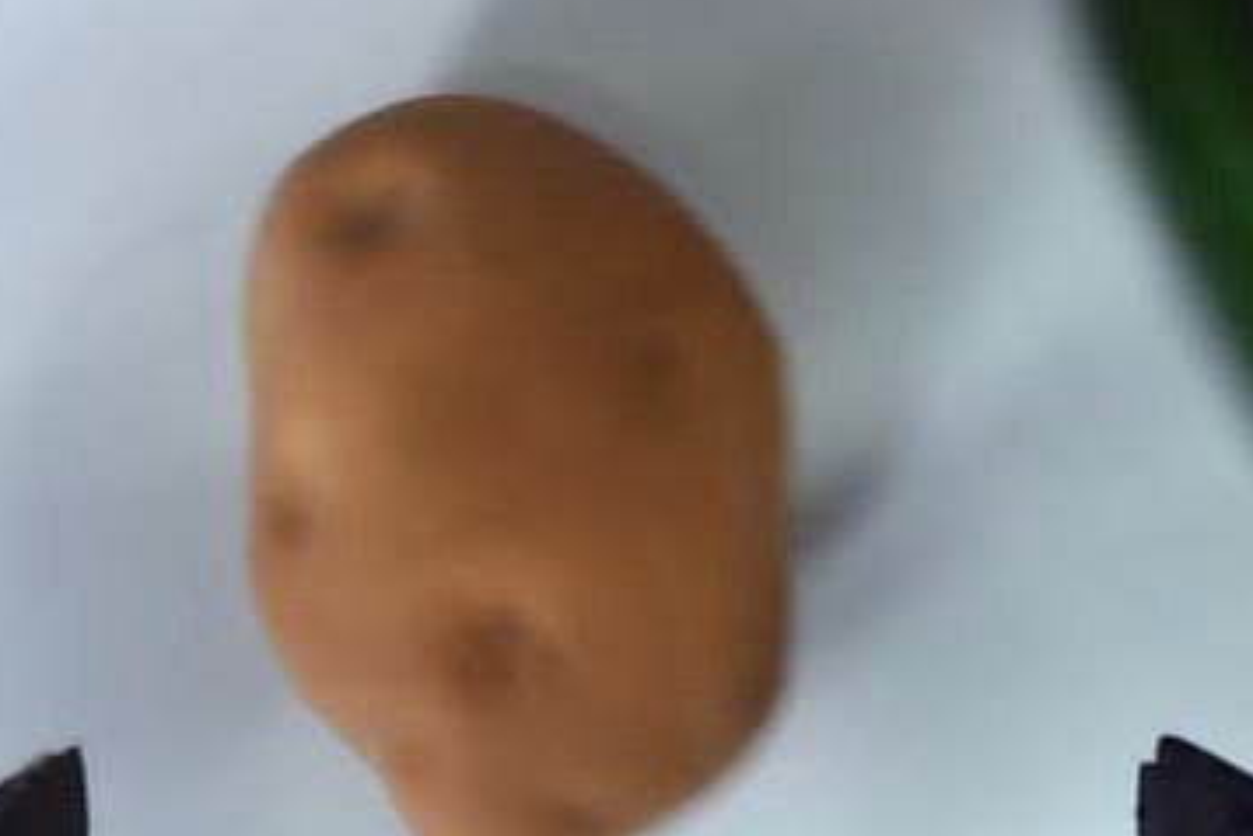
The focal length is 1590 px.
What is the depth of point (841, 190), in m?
0.230
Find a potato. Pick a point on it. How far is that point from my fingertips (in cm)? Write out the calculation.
Where the fingertips would meet: at (617, 798), depth ~ 13.3 cm
Potato: at (516, 397), depth ~ 15.6 cm
Ahead = object depth - fingertip depth = 15.6 - 13.3 = 2.3 cm
Right of the fingertips ~ -1.0 cm
Down from the fingertips ~ -3.5 cm
Total distance = sqrt(ahead**2 + right**2 + down**2) = sqrt(2.3**2 + (-1.0)**2 + (-3.5)**2) = 4.3 cm
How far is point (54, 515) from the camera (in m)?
0.228
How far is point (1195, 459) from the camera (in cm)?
23.3
